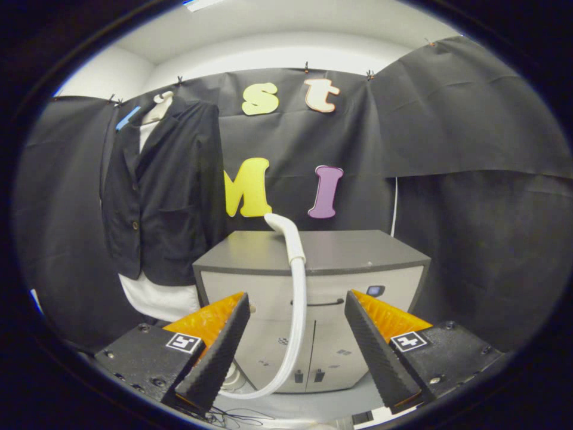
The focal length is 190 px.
Question: Say the depth of the black jacket at (163, 191). Roughly is fine.
Answer: 46 cm

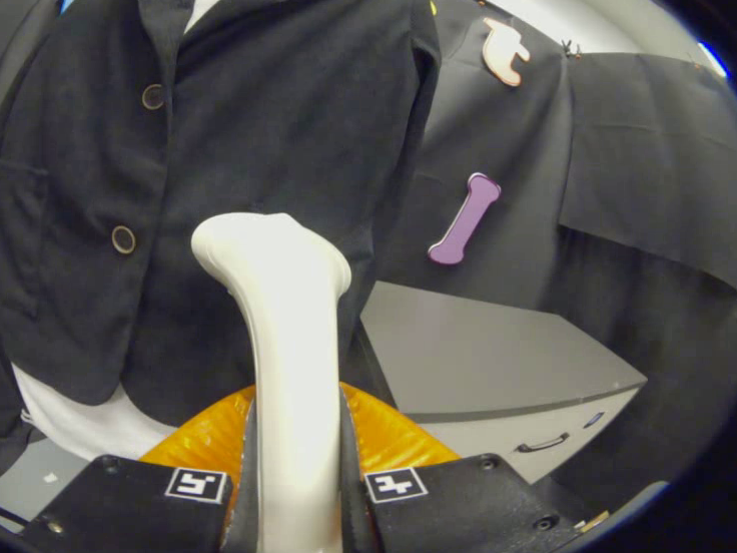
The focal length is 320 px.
Question: Say the depth of the white steamer at (285, 343). Roughly is fine.
Answer: 12 cm

